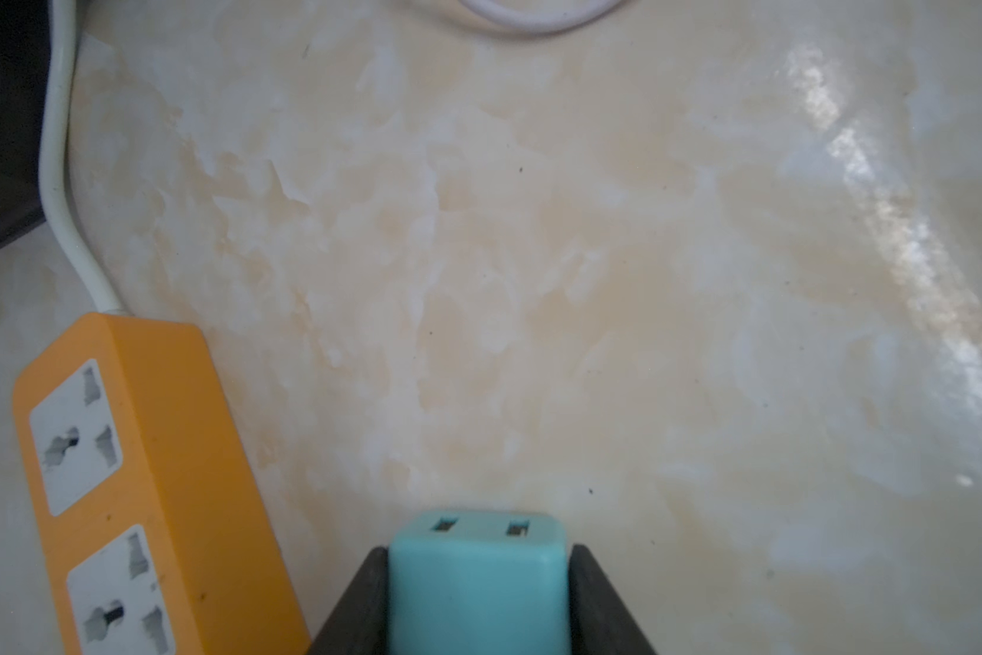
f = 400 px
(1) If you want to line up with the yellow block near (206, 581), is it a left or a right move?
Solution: left
